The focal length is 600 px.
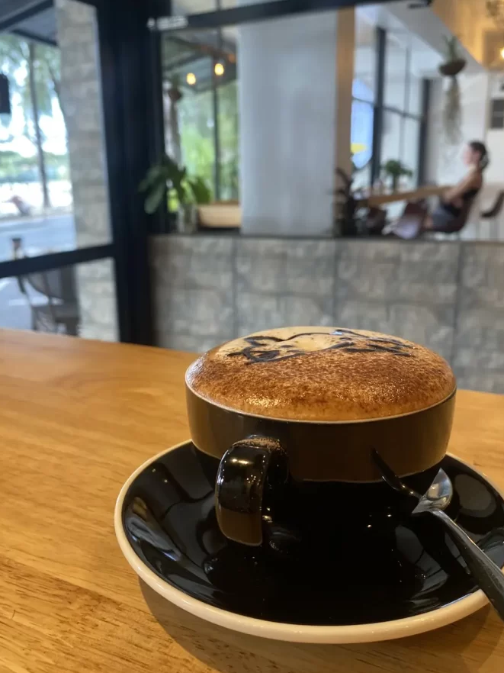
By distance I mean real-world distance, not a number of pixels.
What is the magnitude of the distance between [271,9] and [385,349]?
218 centimetres

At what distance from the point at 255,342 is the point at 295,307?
1900mm

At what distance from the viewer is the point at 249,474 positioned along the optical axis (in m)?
0.28

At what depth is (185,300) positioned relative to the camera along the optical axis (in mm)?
2534

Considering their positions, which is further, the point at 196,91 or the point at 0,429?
the point at 196,91

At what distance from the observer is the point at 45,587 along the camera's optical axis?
0.34 metres

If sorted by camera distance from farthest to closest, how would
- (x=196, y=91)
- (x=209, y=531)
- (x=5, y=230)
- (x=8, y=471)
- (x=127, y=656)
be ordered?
(x=196, y=91) > (x=5, y=230) > (x=8, y=471) > (x=209, y=531) > (x=127, y=656)

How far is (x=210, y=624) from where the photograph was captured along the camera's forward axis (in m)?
0.31

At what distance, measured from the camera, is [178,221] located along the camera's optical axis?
258 centimetres

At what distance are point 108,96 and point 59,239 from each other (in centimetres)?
62

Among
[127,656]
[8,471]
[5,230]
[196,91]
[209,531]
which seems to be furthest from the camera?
[196,91]

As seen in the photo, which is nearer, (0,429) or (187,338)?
(0,429)

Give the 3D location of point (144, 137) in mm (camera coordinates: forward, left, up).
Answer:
(2567, 461, 850)

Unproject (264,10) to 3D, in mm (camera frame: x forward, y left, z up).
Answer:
(2198, -47, 1187)

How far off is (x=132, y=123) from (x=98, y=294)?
731 mm

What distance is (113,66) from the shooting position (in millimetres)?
2451

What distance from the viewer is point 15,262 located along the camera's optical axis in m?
2.07

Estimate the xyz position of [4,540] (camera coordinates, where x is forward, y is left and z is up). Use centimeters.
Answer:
(39, 16, -13)

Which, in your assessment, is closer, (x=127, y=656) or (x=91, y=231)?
(x=127, y=656)

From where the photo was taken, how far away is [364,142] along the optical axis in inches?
91.2

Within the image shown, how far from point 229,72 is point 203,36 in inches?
7.5

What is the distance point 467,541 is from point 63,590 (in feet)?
0.73

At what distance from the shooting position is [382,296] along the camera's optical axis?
2.14 meters
